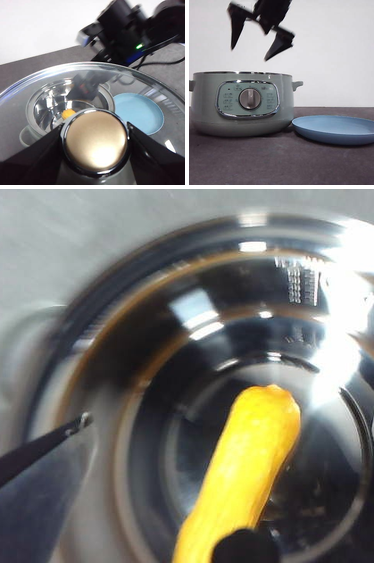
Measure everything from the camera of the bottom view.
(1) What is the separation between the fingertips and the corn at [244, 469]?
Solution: 8.5 cm
